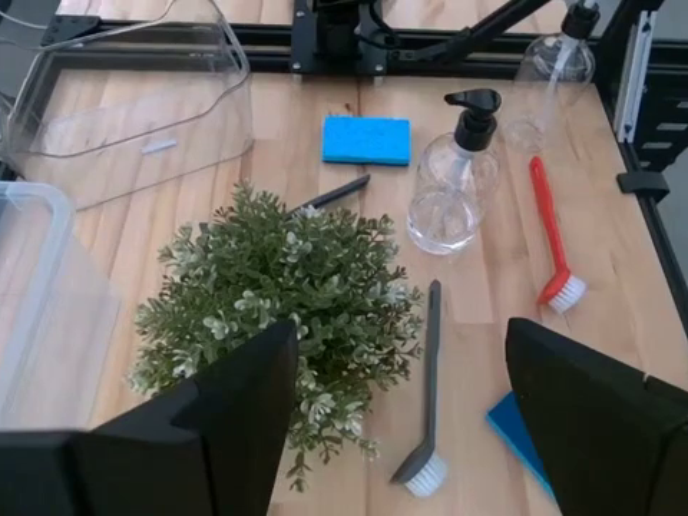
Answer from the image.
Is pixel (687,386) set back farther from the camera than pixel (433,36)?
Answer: nope
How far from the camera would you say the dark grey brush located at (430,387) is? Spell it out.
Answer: forty-two centimetres
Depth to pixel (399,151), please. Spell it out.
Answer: fifty-five centimetres
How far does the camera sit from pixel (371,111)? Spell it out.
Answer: sixty centimetres
